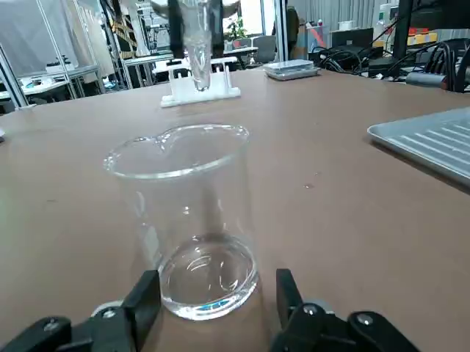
1. Is the tray at [435, 139] less than 10cm away from the gripper tips or not? (yes/no)
no
